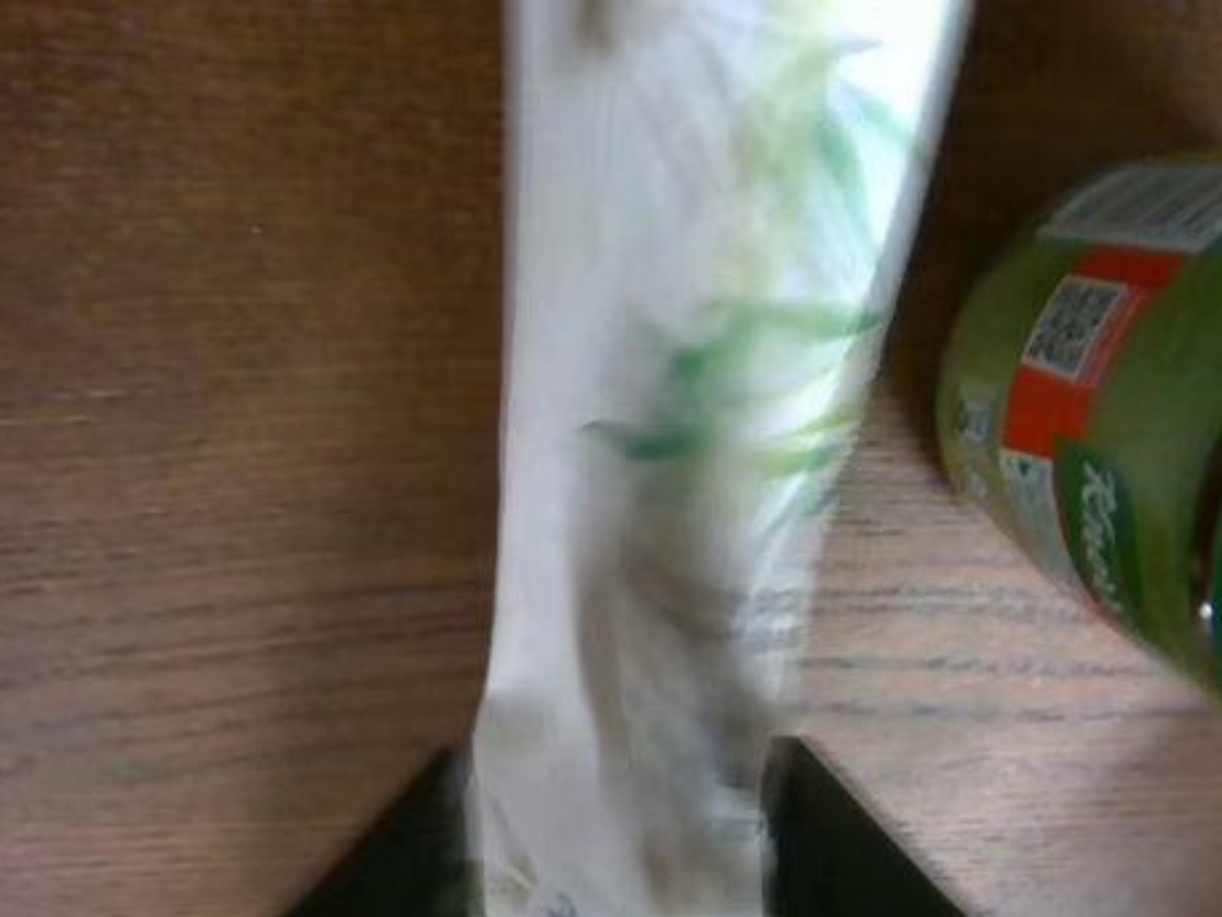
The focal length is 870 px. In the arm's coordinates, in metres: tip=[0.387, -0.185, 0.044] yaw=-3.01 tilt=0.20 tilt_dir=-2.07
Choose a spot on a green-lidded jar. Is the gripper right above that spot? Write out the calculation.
Green-lidded jar: pixel (1209, 375)
Spot straight below the gripper: (595, 660)
Error right in the picture ≈ 0.054 m
Error up in the picture ≈ 0.047 m
Picture right, in the arm's axes = (cos(yaw), sin(yaw)) = (cos(-3.01), sin(-3.01)) = (-0.991, -0.131)
Picture up, in the arm's axes = (-sin(yaw), cos(yaw)) = (0.131, -0.991)
Move = error right * picture right + error up * picture up = 0.054 * (-0.991, -0.131) + 0.047 * (0.131, -0.991) = (-0.047, -0.054) m
Target = tip + move = (0.387, -0.185) + (-0.047, -0.054) = (0.340, -0.239) m
Distance to move = sqrt((-0.047)^2 + (-0.054)^2) = 0.072 m
Lined up (within 0.02 m)? 0.072 >= 0.02, so no
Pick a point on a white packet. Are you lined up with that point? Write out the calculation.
White packet: pixel (723, 121)
Spot straight below the gripper: (595, 660)
Error right in the picture ≈ 0.017 m
Error up in the picture ≈ 0.071 m
Picture right, in the arm's axes = (cos(yaw), sin(yaw)) = (cos(-3.01), sin(-3.01)) = (-0.991, -0.131)
Picture up, in the arm's axes = (-sin(yaw), cos(yaw)) = (0.131, -0.991)
Move = error right * picture right + error up * picture up = 0.017 * (-0.991, -0.131) + 0.071 * (0.131, -0.991) = (-0.008, -0.073) m
Target = tip + move = (0.387, -0.185) + (-0.008, -0.073) = (0.379, -0.258) m
Distance to move = sqrt((-0.008)^2 + (-0.073)^2) = 0.073 m
Lined up (within 0.02 m)? 0.073 >= 0.02, so no
